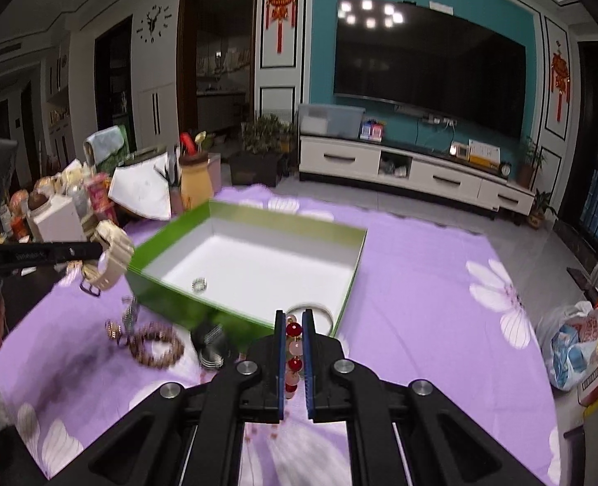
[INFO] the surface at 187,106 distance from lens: 227.9 centimetres.
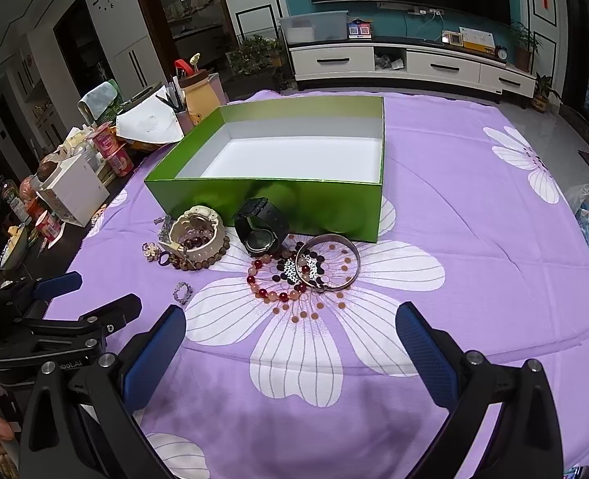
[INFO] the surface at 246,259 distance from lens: 25.8 centimetres.
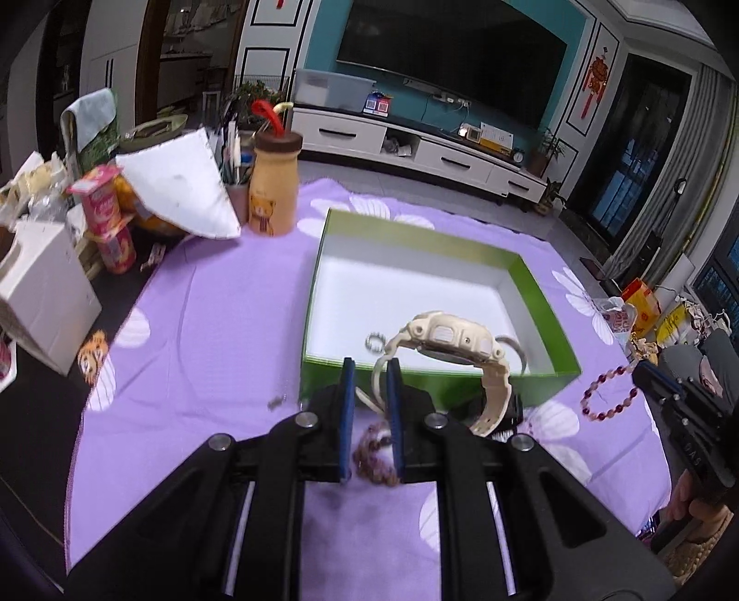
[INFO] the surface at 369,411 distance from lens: 23.7 centimetres.
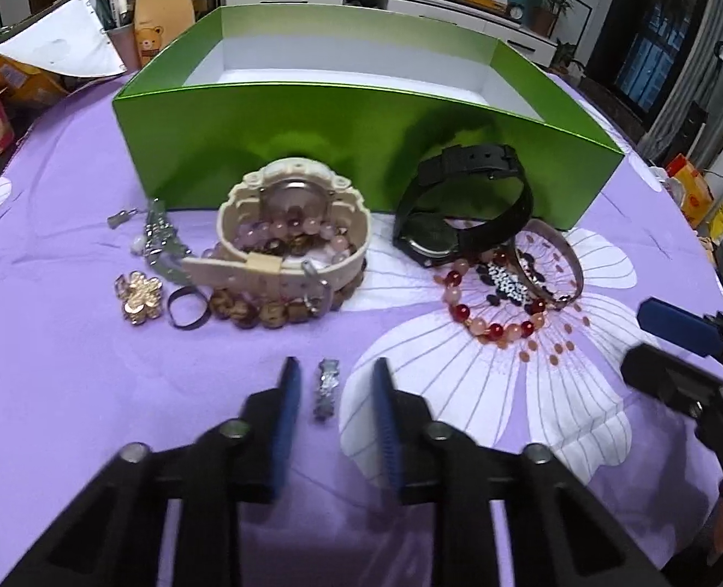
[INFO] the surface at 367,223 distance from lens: 13.9 centimetres.
